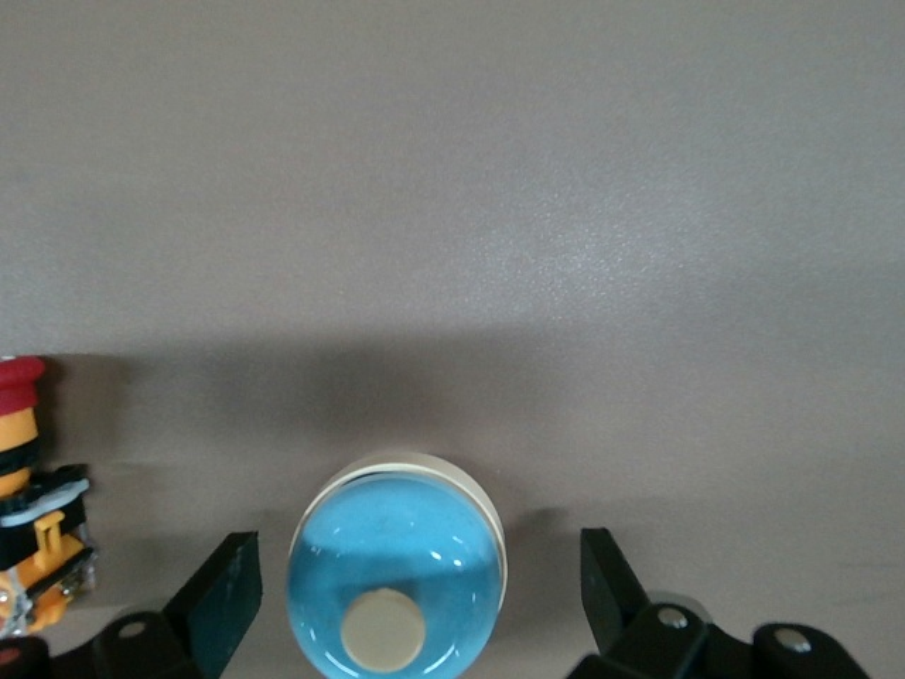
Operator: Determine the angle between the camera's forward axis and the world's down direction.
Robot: approximately 3°
